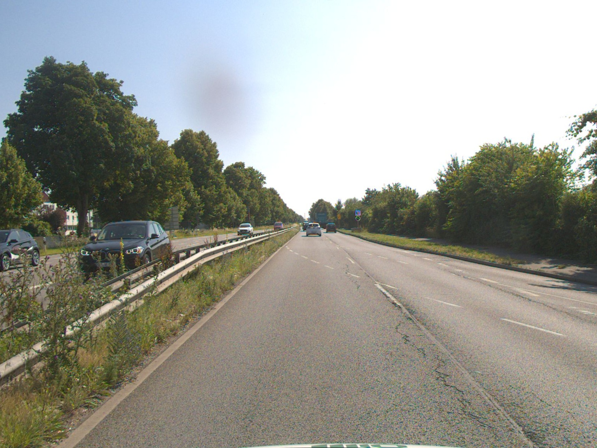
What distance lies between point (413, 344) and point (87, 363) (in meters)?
4.04

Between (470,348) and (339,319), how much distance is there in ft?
8.41

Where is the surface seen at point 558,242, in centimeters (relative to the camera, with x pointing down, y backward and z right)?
(79, -2614, 1147)

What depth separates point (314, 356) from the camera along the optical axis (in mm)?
6966

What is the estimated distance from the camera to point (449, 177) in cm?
4160

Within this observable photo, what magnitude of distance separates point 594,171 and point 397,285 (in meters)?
11.8

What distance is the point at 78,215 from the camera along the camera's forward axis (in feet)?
197

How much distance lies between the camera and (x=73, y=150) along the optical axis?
54.2 m

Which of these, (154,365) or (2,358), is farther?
(154,365)

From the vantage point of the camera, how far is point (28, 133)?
55166 mm

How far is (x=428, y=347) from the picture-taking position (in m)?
7.56

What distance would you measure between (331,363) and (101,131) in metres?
51.8

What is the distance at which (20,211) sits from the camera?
148ft

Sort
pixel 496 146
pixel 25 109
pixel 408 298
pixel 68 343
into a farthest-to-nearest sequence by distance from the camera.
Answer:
pixel 25 109
pixel 496 146
pixel 408 298
pixel 68 343

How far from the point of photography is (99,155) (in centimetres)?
5587

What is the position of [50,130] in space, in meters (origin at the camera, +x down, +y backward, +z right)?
(-9.08, -62.57, -25.18)

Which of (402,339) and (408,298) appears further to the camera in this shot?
(408,298)

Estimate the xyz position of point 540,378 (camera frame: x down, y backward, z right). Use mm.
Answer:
(1508, -6082, 2486)

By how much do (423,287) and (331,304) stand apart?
13.4 feet

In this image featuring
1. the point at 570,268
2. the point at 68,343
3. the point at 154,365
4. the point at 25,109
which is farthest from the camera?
the point at 25,109

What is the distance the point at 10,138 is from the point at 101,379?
55718 millimetres

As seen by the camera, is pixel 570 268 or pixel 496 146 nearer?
pixel 570 268

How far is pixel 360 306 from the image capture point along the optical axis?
1123cm
